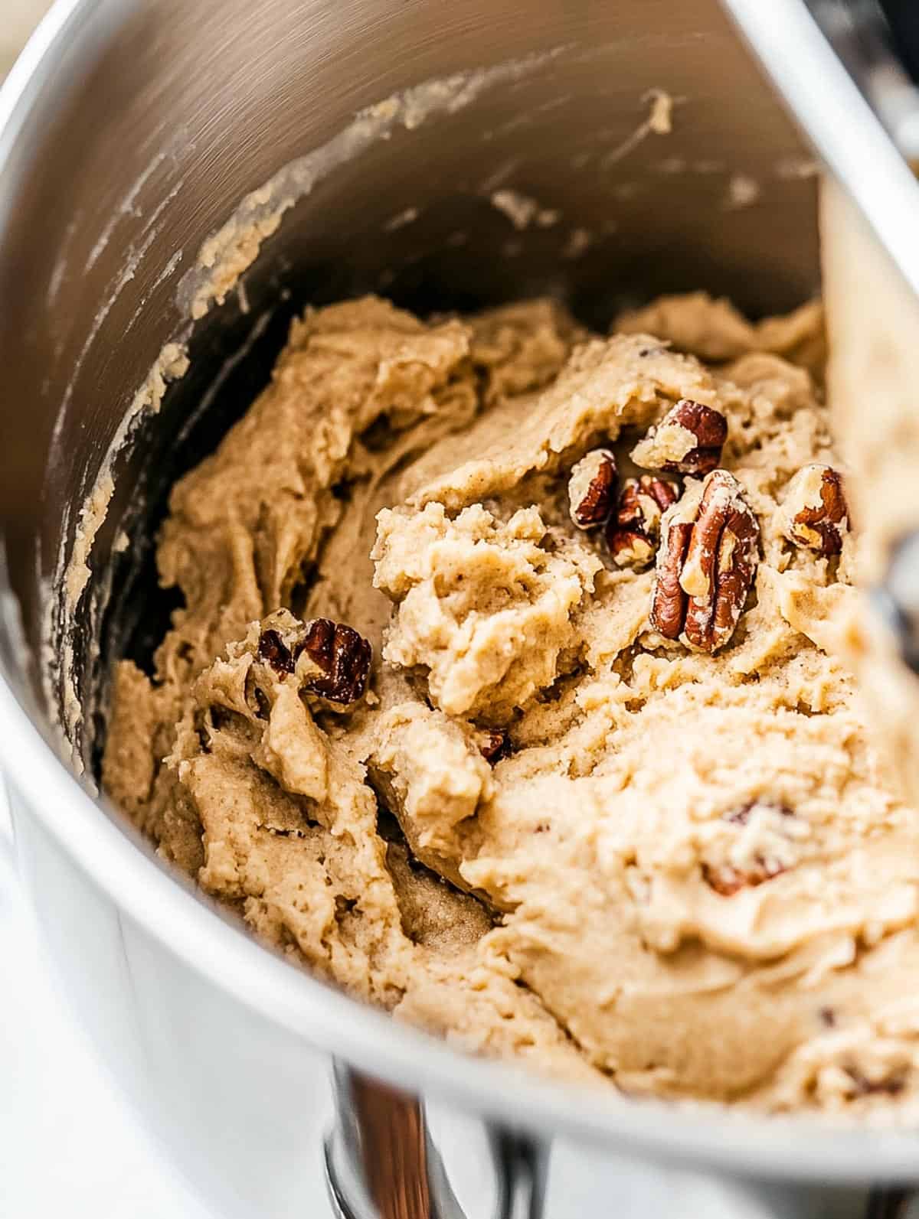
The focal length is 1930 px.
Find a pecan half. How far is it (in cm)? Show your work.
Location: (704, 565)
Edge pixels: (690, 645), (724, 470)
Apparent span = sqrt((724 - 690)^2 + (645 - 470)^2) = 178 px
Actual span ≈ 2.8 cm
Depth = focal length * actual span / apparent span = 1930 * 2.8 / 178 = 30.4 cm
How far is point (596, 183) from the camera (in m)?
0.352
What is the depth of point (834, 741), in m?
0.283
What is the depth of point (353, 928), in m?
0.283
